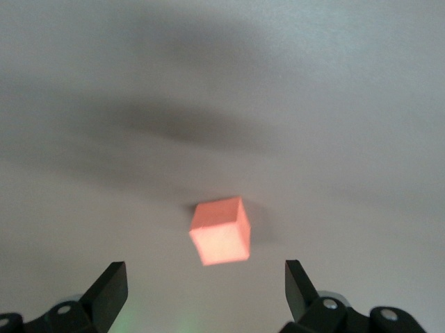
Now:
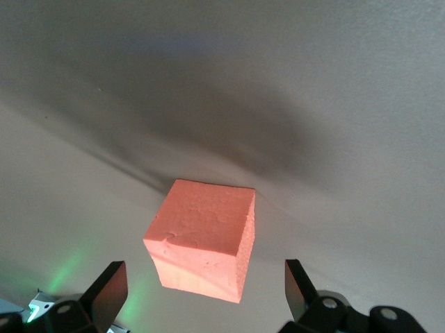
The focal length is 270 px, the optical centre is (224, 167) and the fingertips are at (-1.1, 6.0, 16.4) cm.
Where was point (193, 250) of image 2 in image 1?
[215, 228]
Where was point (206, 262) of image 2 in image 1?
[223, 232]
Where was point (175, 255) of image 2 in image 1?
[207, 235]
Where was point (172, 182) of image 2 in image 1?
[195, 207]
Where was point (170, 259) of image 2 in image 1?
[205, 239]
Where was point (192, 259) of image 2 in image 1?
[216, 234]
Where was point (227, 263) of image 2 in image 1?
[233, 230]
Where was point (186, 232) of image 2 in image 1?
[210, 221]
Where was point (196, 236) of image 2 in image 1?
[215, 221]
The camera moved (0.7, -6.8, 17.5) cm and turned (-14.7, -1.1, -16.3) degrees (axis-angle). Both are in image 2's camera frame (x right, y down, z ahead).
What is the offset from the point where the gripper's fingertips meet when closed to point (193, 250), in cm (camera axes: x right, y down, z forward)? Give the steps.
Match in image 1: (215, 228)
Lens distortion: small
With the camera's turn undone = (215, 228) rotated by (14.7, 1.1, 16.3) degrees = (214, 154)
Parallax in y = 154 − 250 = -96 px
Pixels from centre = 154 − 167 = -13 px
Depth = (focal length × move down − pixels from centre × move ahead) ÷ parallax = (270 × (-6.8) − (-13) × 17.5) ÷ (-96) = (-1836 − (-227.5)) ÷ (-96) = -1608.5 ÷ (-96) = 16.8 cm
Right of the camera = (x − centre x) × depth ÷ focal length = (193 − 224) × 16.8 ÷ 270 = -1.9 cm
Down from the camera = (y − centre y) × depth ÷ focal length = (250 − 167) × 16.8 ÷ 270 = 5.2 cm
From the fingertips = (right, down, depth) − fingertips = (-1.9, 5.2, 16.8) − (-1.1, 6.0, 16.4) = (-0.8, -0.8, 0.4) cm
Between the fingers? maybe
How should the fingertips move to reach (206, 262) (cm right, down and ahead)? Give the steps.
Match in image 1: (223, 232)
Lens distortion: small
With the camera's turn undone = (223, 232) rotated by (14.7, 1.1, 16.3) degrees = (220, 160)
Parallax in y = 160 − 262 = -102 px
Pixels from centre = 160 − 167 = -7 px
Depth = (focal length × move down − pixels from centre × move ahead) ÷ parallax = (270 × (-6.8) − (-7) × 17.5) ÷ (-102) = (-1836 − (-122.5)) ÷ (-102) = -1713.5 ÷ (-102) = 16.8 cm
Right of the camera = (x − centre x) × depth ÷ focal length = (206 − 224) × 16.8 ÷ 270 = -1.1 cm
Down from the camera = (y − centre y) × depth ÷ focal length = (262 − 167) × 16.8 ÷ 270 = 5.9 cm
From the fingertips = (right, down, depth) − fingertips = (-1.1, 5.9, 16.8) − (-1.1, 6.0, 16.4) = (0.0, -0.1, 0.4) cm
Between the fingers? maybe
